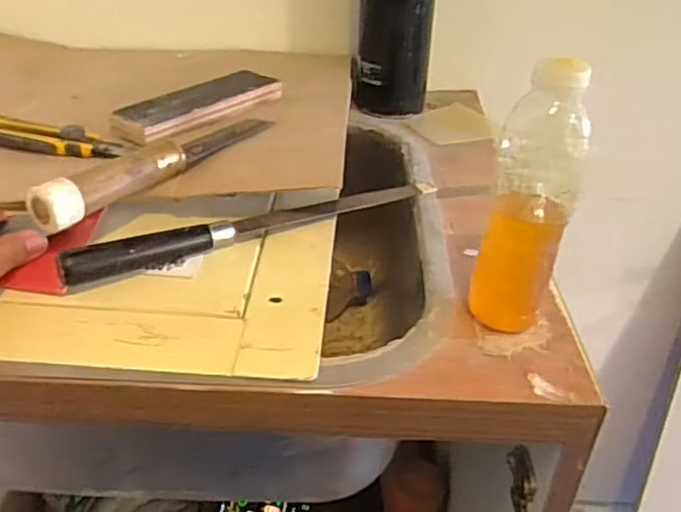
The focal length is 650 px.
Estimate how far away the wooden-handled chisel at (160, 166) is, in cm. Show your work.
Opposite edges: (30, 216), (268, 120)
Real size ≈ 21.3 cm
Apparent size = sqrt((268 - 30)^2 + (216 - 120)^2) = 257 px
Distance from the camera = focal length * real size / apparent size = 650 * 21.3 / 257 = 53.9 cm
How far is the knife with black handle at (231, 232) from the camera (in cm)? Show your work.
Opposite edges: (60, 271), (434, 189)
Real size ≈ 31.0 cm
Apparent size = sqrt((434 - 60)^2 + (271 - 189)^2) = 383 px
Distance from the camera = focal length * real size / apparent size = 650 * 31.0 / 383 = 52.6 cm
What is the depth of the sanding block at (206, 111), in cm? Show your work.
Opposite edges: (114, 132), (280, 80)
Real size ≈ 17.4 cm
Apparent size = sqrt((280 - 114)^2 + (132 - 80)^2) = 174 px
Distance from the camera = focal length * real size / apparent size = 650 * 17.4 / 174 = 65.0 cm
